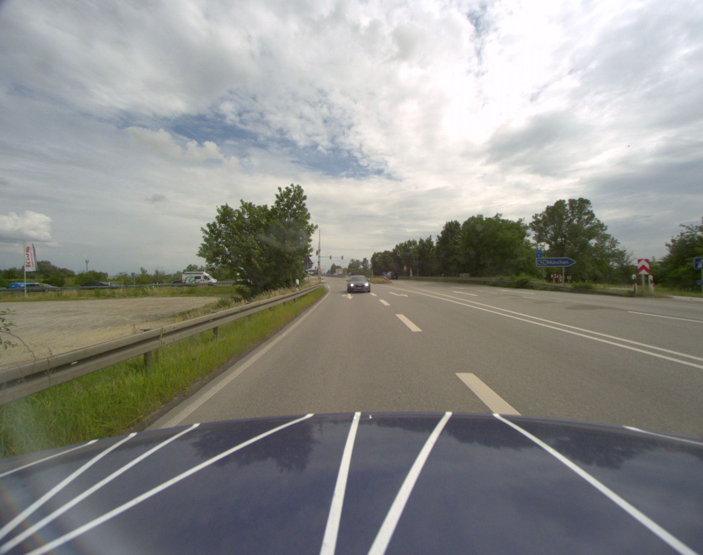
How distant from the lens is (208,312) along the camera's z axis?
23474 mm

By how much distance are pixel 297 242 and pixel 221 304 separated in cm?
1128

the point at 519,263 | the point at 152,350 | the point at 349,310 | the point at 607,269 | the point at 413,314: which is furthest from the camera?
the point at 607,269

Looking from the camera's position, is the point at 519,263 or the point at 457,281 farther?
the point at 457,281

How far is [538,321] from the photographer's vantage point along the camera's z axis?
822cm

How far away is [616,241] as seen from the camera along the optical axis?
204 feet

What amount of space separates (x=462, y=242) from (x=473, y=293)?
19.8m

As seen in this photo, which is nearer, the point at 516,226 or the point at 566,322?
the point at 566,322

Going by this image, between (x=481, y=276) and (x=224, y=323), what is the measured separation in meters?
34.5

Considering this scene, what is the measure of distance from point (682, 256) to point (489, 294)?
1348 inches

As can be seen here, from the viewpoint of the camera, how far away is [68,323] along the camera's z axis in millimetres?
18269

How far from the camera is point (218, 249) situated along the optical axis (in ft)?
64.1

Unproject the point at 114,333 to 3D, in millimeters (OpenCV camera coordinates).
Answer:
(-13731, 3234, 15969)

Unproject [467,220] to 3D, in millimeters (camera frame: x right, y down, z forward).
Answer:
(14811, -7226, 33959)

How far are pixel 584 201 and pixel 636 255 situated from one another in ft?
169

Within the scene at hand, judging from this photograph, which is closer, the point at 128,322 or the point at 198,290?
the point at 128,322

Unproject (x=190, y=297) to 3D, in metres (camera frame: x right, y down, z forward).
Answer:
(-22.03, 2.71, 37.53)

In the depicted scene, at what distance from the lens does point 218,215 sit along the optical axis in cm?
2043

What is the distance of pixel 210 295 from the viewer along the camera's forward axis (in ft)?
130

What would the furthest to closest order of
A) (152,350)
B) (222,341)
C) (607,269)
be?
1. (607,269)
2. (222,341)
3. (152,350)

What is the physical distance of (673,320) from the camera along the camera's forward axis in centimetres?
783

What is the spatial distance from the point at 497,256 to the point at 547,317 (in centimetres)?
2158

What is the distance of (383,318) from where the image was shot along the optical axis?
973 cm
